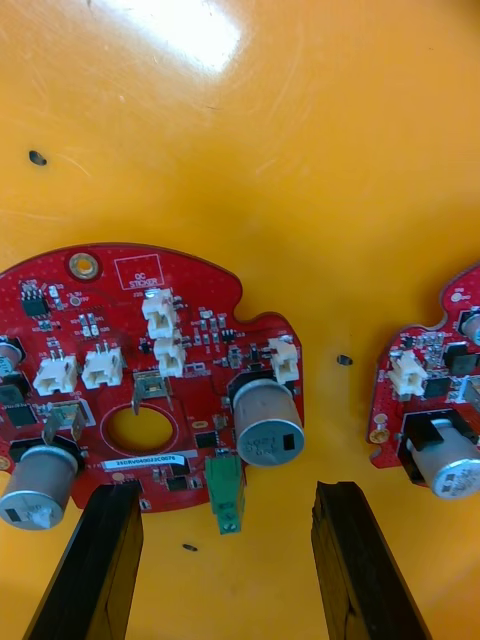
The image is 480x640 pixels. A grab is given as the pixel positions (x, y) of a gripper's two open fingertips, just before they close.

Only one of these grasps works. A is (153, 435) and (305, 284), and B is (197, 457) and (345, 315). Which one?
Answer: B

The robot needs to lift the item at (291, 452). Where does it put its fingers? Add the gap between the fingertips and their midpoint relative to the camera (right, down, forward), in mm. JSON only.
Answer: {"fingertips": [[141, 386], [385, 411]], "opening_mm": 64, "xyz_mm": [10, 23, 100]}

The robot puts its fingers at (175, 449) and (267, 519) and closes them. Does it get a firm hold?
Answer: Yes

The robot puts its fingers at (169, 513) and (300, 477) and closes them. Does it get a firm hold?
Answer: Yes

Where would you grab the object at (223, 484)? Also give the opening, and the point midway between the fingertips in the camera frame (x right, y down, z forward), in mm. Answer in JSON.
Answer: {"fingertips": [[172, 490], [278, 483]], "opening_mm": 31, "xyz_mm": [-1, 52, 116]}

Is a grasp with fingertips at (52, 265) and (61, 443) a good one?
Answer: No

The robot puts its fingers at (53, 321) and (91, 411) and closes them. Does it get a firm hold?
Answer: Yes

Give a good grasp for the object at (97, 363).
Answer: [[57, 317], [103, 412]]

